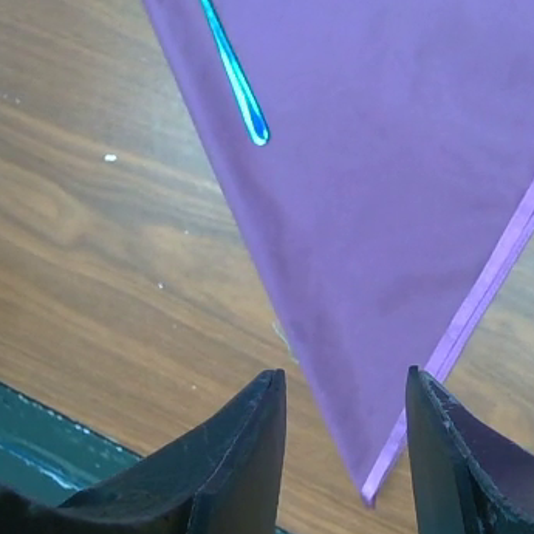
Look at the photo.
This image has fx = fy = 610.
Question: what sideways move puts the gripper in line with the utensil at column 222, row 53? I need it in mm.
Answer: 70 millimetres to the left or so.

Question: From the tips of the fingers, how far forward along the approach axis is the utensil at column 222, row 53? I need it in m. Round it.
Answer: About 0.24 metres.

